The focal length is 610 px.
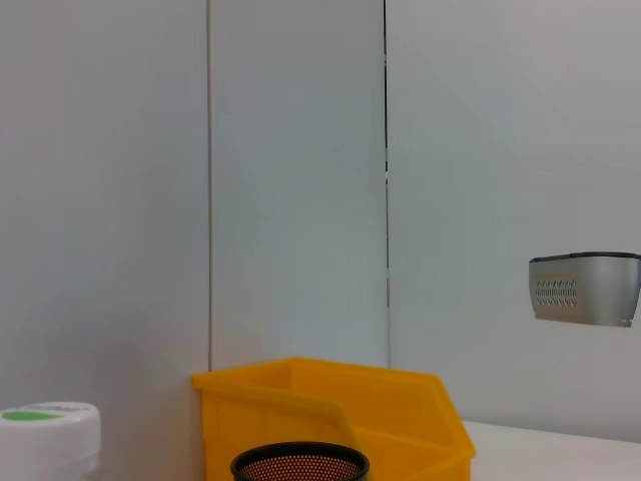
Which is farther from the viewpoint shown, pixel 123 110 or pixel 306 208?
pixel 306 208

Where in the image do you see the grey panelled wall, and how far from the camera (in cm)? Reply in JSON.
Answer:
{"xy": [299, 179], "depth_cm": 73.6}

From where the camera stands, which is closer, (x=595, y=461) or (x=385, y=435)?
(x=385, y=435)

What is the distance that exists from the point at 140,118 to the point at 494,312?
1.855ft

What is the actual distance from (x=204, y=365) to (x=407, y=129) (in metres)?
0.512

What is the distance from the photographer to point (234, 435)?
21.03 inches

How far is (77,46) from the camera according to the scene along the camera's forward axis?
475mm

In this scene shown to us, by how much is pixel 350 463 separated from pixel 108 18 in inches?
15.39

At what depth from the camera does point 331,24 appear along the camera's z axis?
80.7 cm

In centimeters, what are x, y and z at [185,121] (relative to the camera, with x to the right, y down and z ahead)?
(-11.9, -11.4, 57.2)

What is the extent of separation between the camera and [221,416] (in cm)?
54.4

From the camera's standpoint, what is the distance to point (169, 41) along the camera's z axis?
0.558m

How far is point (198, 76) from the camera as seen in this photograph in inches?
23.21

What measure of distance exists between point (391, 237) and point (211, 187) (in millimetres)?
406

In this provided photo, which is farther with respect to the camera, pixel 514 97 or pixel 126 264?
pixel 514 97

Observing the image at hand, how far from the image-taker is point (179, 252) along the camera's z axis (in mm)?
562

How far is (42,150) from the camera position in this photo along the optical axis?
0.448 m

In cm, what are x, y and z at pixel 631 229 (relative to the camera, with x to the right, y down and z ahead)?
(40.5, -1.7, 78.4)
